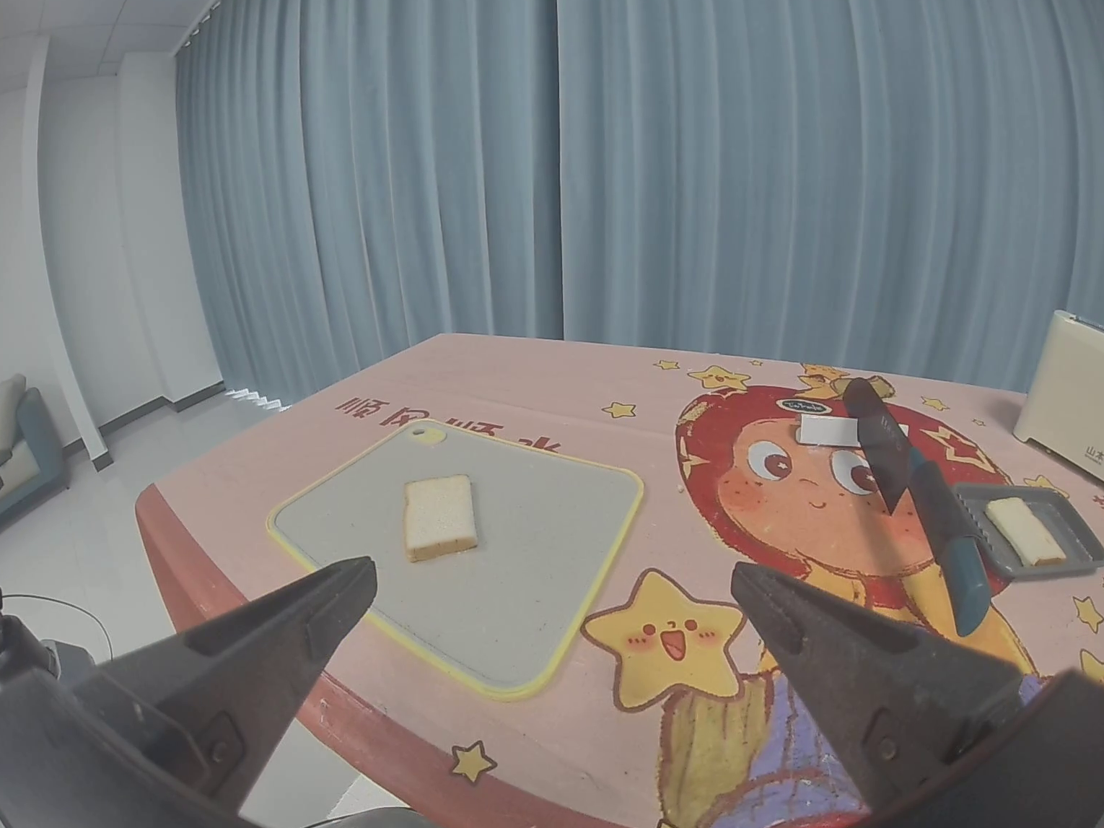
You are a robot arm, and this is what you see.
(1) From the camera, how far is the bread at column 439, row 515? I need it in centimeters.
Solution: 24.7 cm.
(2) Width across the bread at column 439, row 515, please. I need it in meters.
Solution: 0.049 m.
